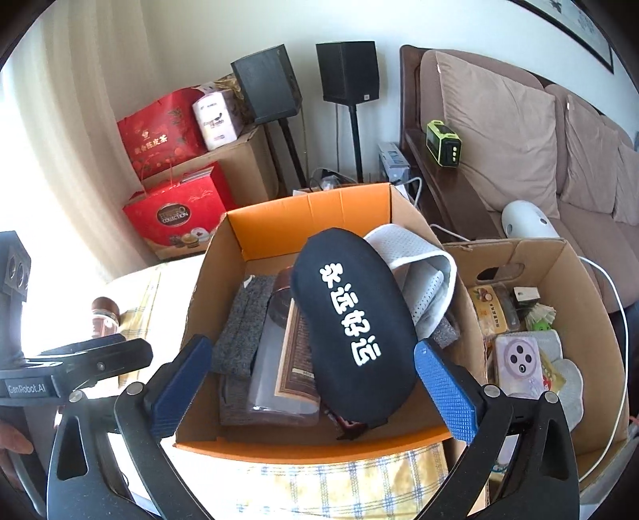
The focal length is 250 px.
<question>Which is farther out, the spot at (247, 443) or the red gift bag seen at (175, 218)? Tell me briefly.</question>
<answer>I'd go with the red gift bag seen at (175, 218).</answer>
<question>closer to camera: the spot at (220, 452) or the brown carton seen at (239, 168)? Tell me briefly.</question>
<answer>That's the spot at (220, 452).</answer>
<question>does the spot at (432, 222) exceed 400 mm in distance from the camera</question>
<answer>Yep</answer>
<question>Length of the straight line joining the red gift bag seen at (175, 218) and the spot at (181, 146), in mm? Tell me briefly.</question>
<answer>It comes to 204 mm.</answer>
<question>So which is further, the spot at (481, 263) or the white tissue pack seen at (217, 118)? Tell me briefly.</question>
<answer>The white tissue pack seen at (217, 118), by depth.</answer>
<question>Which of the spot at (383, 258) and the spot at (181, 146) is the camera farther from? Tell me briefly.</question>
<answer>I'd go with the spot at (181, 146).</answer>
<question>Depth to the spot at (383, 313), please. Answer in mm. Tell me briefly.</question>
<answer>Looks like 187 mm.</answer>
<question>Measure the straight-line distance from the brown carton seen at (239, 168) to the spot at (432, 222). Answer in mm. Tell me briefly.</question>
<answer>Straight line: 519 mm.</answer>
